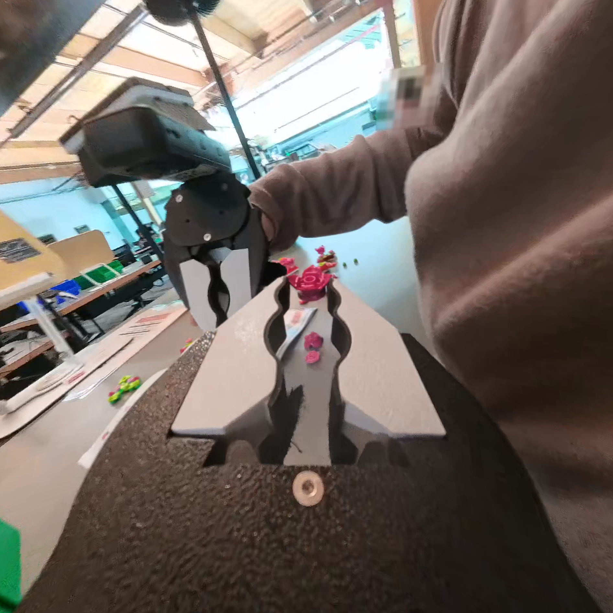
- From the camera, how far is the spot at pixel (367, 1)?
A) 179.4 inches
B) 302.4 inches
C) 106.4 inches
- A
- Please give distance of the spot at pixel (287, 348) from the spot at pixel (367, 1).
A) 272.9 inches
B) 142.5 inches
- A
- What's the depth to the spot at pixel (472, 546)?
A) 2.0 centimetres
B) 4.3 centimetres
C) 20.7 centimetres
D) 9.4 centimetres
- B
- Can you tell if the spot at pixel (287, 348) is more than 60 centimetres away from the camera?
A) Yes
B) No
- B
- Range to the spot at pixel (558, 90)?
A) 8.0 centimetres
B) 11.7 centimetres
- A
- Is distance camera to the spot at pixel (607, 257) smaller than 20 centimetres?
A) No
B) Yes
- B
